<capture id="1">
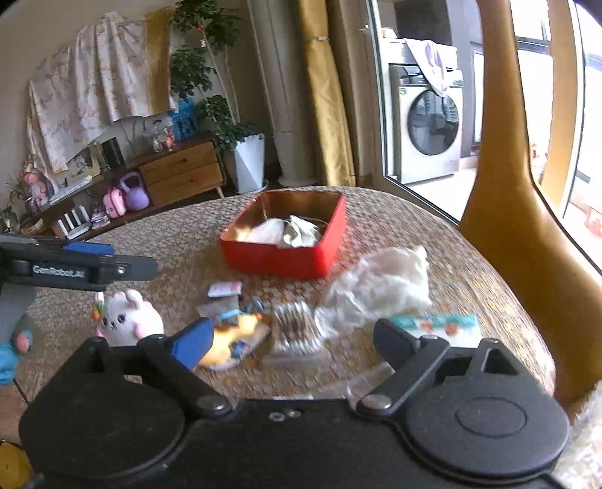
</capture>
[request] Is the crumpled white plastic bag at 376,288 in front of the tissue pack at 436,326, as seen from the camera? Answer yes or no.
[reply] no
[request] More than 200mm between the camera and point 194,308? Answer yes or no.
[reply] yes
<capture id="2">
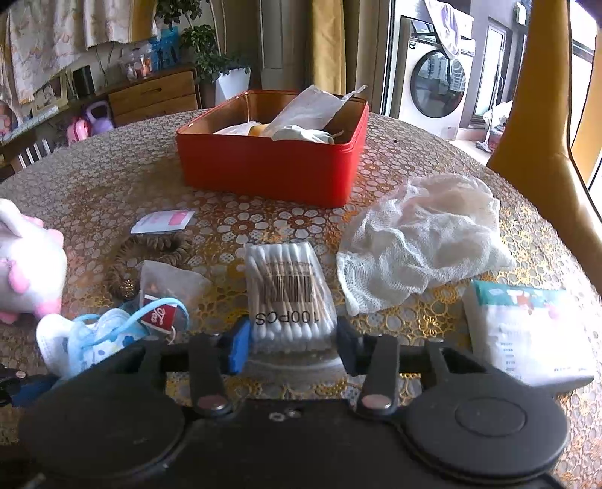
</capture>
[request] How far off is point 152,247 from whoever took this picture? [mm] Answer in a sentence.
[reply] The distance from the camera to point 152,247 is 217mm.
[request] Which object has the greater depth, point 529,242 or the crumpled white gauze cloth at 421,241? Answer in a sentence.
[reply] Comparing how far point 529,242 and the crumpled white gauze cloth at 421,241 are from the camera, the farther is point 529,242.
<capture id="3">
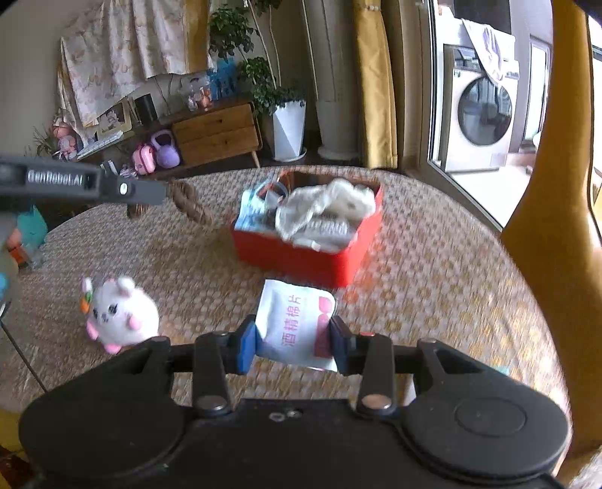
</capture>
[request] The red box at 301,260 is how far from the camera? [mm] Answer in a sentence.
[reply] Measured from the camera, the red box at 301,260 is 350mm away.
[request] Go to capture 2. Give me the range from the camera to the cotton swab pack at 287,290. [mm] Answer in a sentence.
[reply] The cotton swab pack at 287,290 sits 139mm from the camera.
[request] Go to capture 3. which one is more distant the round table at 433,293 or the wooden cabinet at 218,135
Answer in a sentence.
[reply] Comparing the wooden cabinet at 218,135 and the round table at 433,293, the more distant object is the wooden cabinet.
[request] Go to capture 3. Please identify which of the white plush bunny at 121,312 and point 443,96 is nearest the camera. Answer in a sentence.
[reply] The nearer to the camera, of the white plush bunny at 121,312 and point 443,96, is the white plush bunny at 121,312.
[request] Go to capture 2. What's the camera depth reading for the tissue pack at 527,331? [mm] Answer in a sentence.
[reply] The tissue pack at 527,331 sits 130mm from the camera.
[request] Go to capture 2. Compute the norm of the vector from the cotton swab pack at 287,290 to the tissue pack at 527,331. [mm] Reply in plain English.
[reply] Straight-line distance, the cotton swab pack at 287,290 to the tissue pack at 527,331: 157mm.
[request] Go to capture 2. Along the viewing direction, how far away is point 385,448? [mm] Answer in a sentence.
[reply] Along the camera's viewing axis, point 385,448 is 42mm out.
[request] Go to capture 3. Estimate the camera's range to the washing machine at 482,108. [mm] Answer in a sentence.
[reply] The camera sees the washing machine at 482,108 at a depth of 1215mm.
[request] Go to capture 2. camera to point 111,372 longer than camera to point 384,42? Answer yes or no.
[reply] no
